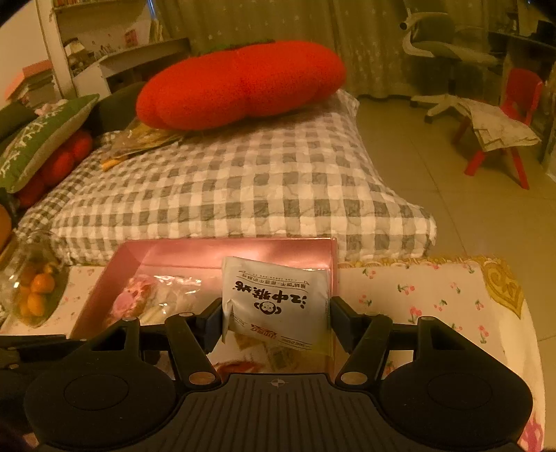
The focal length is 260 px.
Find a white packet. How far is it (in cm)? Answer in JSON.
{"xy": [275, 303], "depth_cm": 12.9}
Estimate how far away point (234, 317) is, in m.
0.128
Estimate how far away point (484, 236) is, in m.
0.623
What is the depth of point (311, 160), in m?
0.285
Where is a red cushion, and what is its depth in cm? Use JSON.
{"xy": [219, 88], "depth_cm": 28.8}
